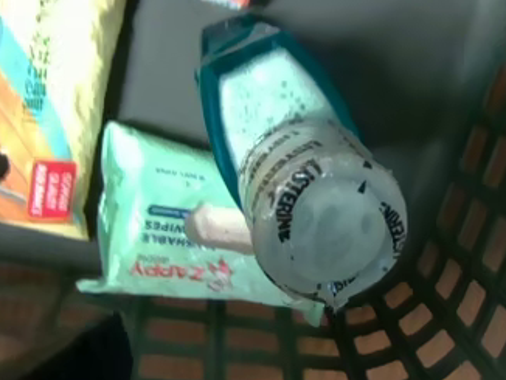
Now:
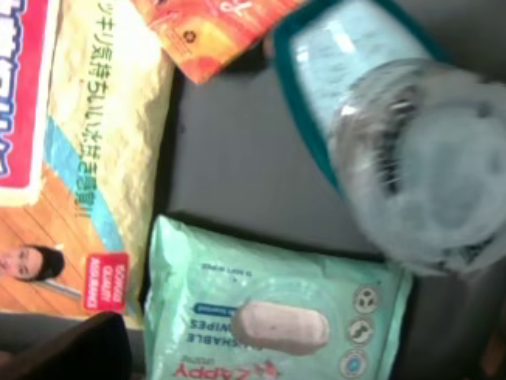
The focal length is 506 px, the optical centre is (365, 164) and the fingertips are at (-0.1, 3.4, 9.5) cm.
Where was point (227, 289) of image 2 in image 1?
[180, 192]
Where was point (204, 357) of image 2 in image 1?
[159, 256]
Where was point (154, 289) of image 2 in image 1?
[107, 192]
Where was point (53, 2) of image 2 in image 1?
out of view
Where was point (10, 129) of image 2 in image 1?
out of view
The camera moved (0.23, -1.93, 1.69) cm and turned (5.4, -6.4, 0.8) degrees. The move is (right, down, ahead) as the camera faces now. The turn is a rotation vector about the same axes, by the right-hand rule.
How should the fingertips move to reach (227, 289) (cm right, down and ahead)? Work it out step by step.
Same point in image 1: (180, 192)
Lens distortion: small
With the camera's turn undone = (180, 192) rotated by (-5.4, 6.4, -0.8) degrees = (241, 241)
Disparity in y = 241 - 289 = -48 px
Pixels from centre = 241 - 164 = 77 px
Depth = (focal length × move down - pixels from centre × move ahead) / disparity = (506 × (-1.93) - 77 × 1.69) / (-48) = (-976.58 - 130.13) / (-48) = -1106.71 / (-48) = 23.1 cm
Right of the camera = (x - centre x) × depth / focal length = (227 - 365) × 23.1 / 506 = -6.3 cm
Down from the camera = (y - centre y) × depth / focal length = (289 - 164) × 23.1 / 506 = 5.7 cm
From the fingertips = (right, down, depth) - fingertips = (-6.3, 5.7, 23.1) - (-0.1, 3.4, 9.5) = (-6.2, 2.3, 13.6) cm
Between the fingers? no
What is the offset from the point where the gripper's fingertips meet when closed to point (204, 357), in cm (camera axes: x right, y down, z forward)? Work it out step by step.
Same point in image 1: (159, 256)
Lens distortion: small
With the camera's turn undone = (159, 256) rotated by (-5.4, 6.4, -0.8) degrees = (220, 304)
Disparity in y = 304 - 357 = -53 px
Pixels from centre = 304 - 164 = 140 px
Depth = (focal length × move down - pixels from centre × move ahead) / disparity = (506 × (-1.93) - 140 × 1.69) / (-53) = (-976.58 - 236.6) / (-53) = -1213.18 / (-53) = 22.9 cm
Right of the camera = (x - centre x) × depth / focal length = (204 - 365) × 22.9 / 506 = -7.3 cm
Down from the camera = (y - centre y) × depth / focal length = (357 - 164) × 22.9 / 506 = 8.7 cm
From the fingertips = (right, down, depth) - fingertips = (-7.3, 8.7, 22.9) - (-0.1, 3.4, 9.5) = (-7.2, 5.3, 13.4) cm
Between the fingers? no
